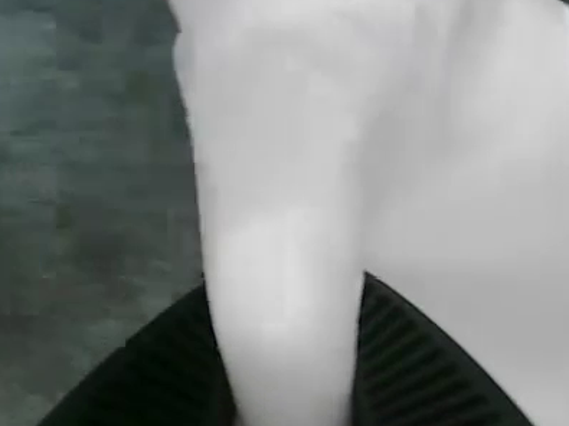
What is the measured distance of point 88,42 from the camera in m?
0.181

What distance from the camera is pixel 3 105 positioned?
190mm

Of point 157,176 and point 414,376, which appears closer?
point 414,376

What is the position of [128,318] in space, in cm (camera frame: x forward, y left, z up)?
(22.2, 5.1, -3.4)

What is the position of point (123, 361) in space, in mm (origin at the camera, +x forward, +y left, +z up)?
(99, 23, -21)

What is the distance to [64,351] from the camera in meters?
0.226

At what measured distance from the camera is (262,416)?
0.327 feet

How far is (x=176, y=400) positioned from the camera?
0.309ft

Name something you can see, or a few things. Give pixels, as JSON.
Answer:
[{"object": "white shirt", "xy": [450, 134]}]

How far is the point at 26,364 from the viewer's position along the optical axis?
0.747 ft

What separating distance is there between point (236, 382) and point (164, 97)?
0.350 feet

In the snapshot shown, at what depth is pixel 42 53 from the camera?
18.3cm

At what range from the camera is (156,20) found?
0.582 ft

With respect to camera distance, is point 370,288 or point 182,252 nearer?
point 370,288

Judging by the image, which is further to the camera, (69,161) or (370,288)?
(69,161)

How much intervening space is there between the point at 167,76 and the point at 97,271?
69 mm

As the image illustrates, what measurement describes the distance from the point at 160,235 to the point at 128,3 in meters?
0.071

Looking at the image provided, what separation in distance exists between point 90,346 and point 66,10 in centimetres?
11.0
